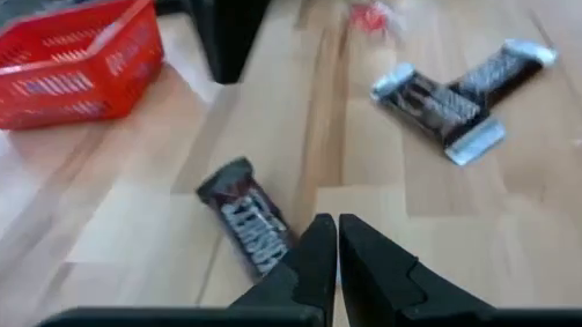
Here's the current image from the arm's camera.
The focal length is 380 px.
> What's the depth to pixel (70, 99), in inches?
11.1 in
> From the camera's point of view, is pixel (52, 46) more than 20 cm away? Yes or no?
yes
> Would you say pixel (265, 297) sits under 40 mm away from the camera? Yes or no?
no
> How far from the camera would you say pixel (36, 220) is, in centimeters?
23.0 cm
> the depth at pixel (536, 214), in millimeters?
150 mm
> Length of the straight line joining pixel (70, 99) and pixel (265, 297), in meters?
0.282 m
